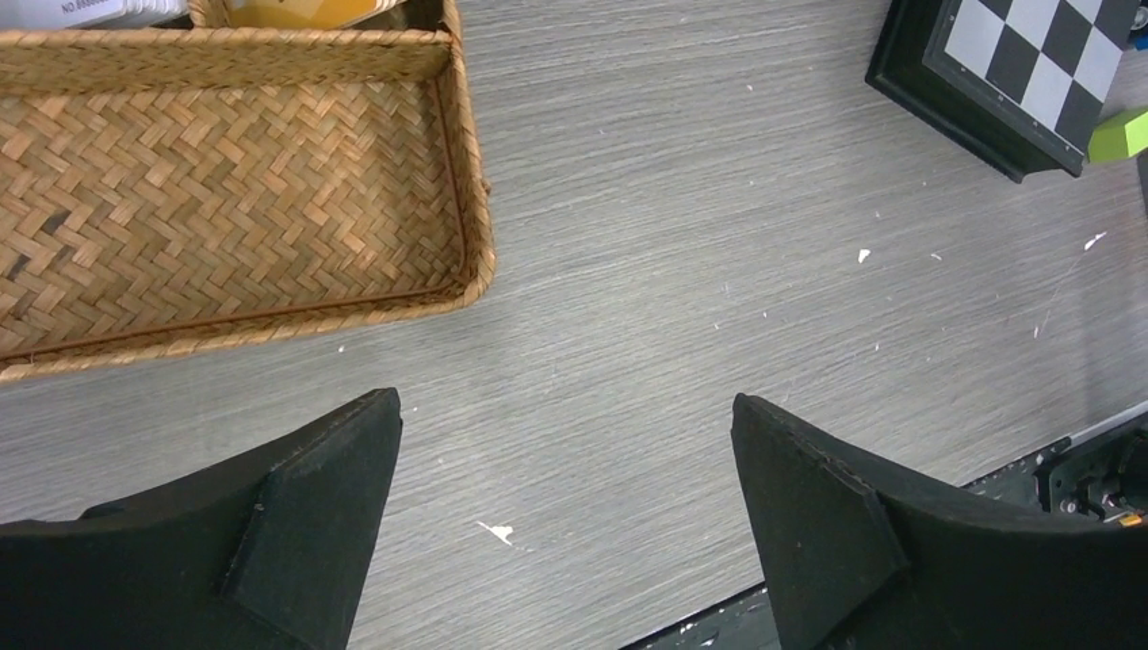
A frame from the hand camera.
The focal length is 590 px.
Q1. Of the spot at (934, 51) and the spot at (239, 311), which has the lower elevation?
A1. The spot at (239, 311) is lower.

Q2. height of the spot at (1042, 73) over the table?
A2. It's 3.8 centimetres up.

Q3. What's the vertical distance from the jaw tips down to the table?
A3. The drop is 15.4 centimetres.

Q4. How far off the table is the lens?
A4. The camera is at 29.2 centimetres.

